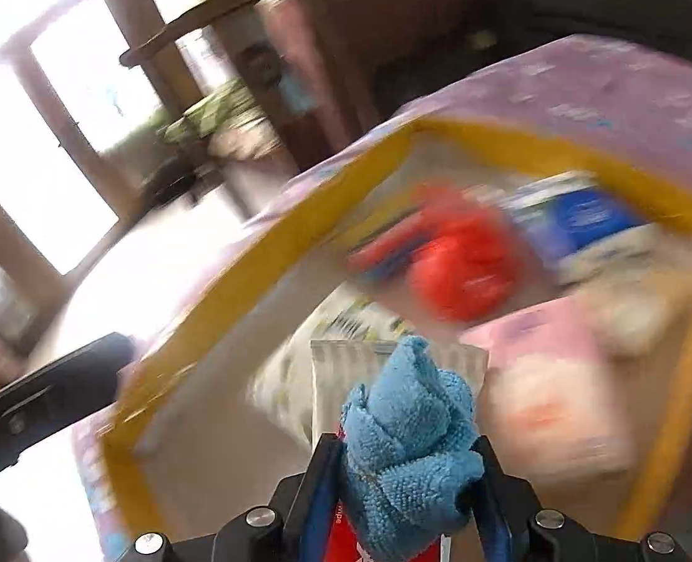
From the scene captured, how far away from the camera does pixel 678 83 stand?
1.006ft

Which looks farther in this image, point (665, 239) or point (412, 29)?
point (412, 29)

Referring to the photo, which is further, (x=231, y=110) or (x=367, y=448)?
(x=231, y=110)

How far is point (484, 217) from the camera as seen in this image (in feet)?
0.62

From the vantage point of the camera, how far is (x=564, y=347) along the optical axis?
0.12 metres

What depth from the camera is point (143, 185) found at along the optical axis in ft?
8.79

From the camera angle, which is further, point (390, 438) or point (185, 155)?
point (185, 155)

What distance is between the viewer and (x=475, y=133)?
246mm

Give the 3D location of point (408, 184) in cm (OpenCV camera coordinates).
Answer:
(4.3, -7.1, 26.9)

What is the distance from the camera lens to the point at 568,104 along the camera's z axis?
1.022ft

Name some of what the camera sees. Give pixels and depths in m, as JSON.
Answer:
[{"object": "rolled blue cloth", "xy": [407, 445], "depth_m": 0.086}]

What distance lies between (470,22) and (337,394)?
5.633ft

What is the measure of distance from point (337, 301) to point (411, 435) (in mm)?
114

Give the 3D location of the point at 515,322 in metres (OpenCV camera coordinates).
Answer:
(0.067, 0.015, 0.140)

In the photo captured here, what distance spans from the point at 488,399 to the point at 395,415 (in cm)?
5.9

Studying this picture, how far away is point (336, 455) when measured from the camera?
0.10 m

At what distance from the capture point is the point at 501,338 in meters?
0.14

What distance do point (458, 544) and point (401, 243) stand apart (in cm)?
15.7
